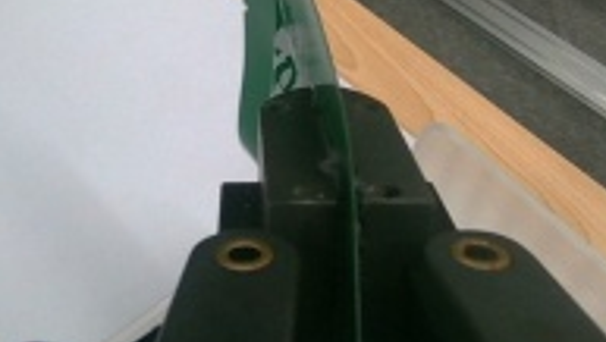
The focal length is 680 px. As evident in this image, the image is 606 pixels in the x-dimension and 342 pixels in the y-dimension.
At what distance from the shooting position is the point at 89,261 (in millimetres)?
329

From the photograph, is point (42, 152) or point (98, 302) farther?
point (42, 152)

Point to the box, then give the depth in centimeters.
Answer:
(554, 240), 24.0 centimeters

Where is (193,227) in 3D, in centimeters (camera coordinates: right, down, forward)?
(-5.5, 2.8, 33.9)

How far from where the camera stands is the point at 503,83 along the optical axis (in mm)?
1229

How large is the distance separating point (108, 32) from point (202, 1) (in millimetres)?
62

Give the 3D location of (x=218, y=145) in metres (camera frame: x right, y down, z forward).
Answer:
(-0.046, -0.014, 0.364)

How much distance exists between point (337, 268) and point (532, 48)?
126.9 cm

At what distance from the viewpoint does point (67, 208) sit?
0.34 m

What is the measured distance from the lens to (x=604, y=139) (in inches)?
45.80

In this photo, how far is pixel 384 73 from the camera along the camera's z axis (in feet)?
1.34

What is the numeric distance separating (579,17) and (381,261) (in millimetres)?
1361

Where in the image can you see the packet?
(287, 26)

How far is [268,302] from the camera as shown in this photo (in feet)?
0.22

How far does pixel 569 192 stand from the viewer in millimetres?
364

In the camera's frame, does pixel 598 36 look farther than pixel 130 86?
Yes

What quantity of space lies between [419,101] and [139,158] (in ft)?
0.53

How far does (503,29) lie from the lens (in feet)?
4.20

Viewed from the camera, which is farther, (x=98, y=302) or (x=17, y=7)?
(x=17, y=7)
